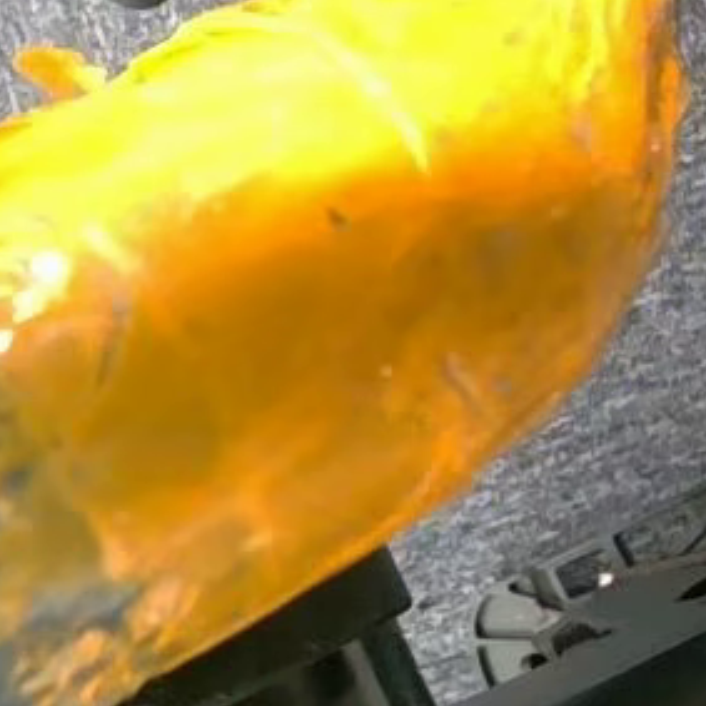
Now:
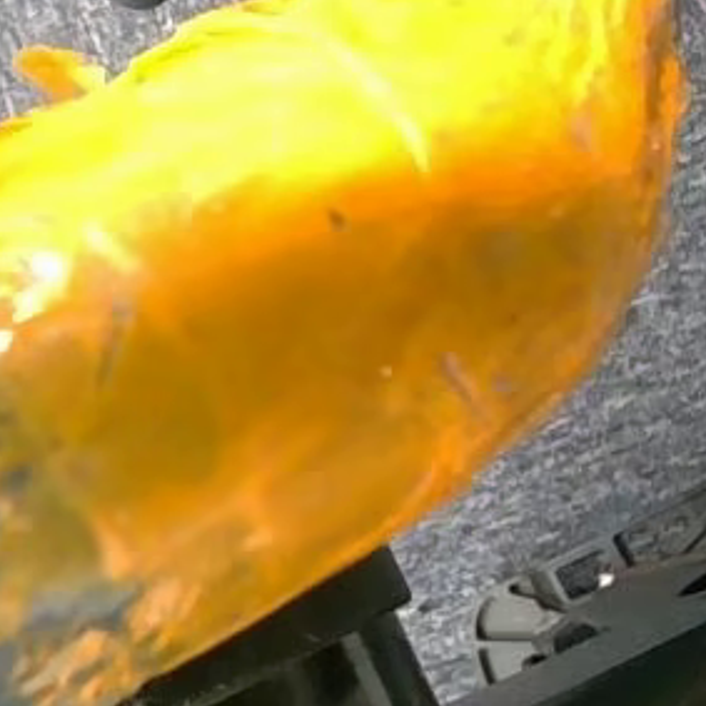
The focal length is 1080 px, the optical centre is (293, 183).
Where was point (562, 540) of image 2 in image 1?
[562, 538]
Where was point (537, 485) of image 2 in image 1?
[538, 483]
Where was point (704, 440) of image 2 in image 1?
[705, 440]
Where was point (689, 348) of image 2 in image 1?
[691, 348]
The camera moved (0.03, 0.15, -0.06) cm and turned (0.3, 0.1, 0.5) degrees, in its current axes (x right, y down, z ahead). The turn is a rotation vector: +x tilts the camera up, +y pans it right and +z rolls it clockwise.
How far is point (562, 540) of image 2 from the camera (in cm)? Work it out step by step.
Match in image 1: (562, 538)
Lens distortion: small
Corrected for the turn = (562, 538) rotated by (-0.3, -0.1, -0.5) degrees = (564, 542)
Parallax in x = 564 - 562 = 2 px, too small to triangulate
Estimated depth ~ 56.7 cm
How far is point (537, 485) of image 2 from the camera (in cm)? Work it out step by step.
Match in image 1: (538, 483)
Lens distortion: small
Corrected for the turn = (538, 483) rotated by (-0.3, -0.1, -0.5) degrees = (539, 487)
Parallax in x = 539 - 537 = 2 px, too small to triangulate
Estimated depth ~ 57.5 cm
